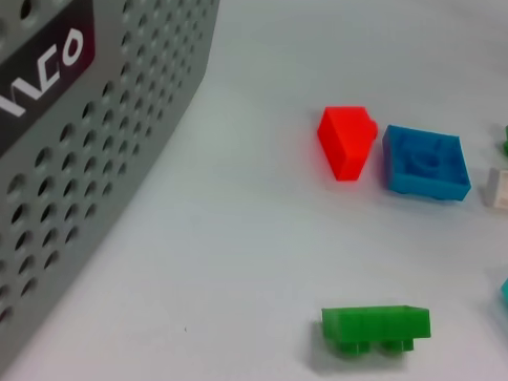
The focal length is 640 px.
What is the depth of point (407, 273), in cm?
24.4
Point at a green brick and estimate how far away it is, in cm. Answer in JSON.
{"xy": [353, 329], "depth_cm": 20.8}
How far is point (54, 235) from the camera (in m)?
0.177
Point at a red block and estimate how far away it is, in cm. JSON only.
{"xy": [346, 133], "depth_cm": 27.6}
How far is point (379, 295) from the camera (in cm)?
23.5
